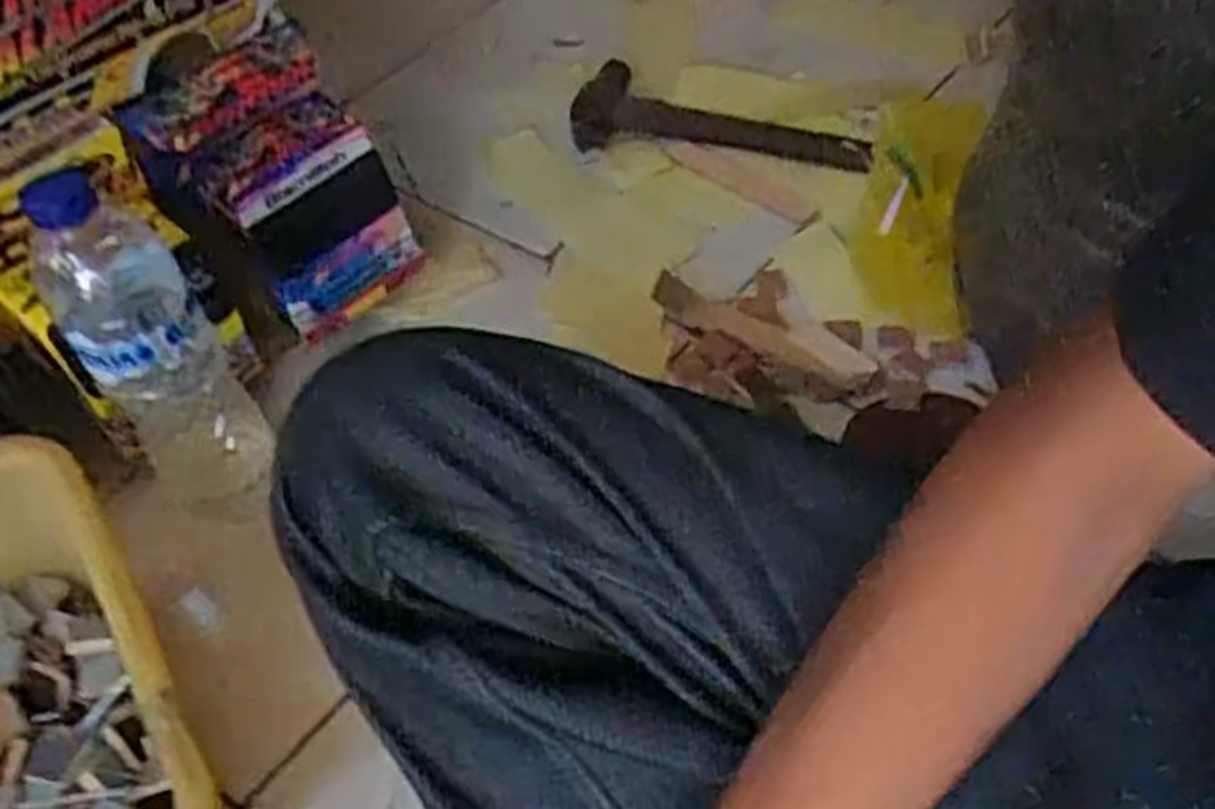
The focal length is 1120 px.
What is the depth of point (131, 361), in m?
0.57
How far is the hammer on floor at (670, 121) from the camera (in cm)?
88.0
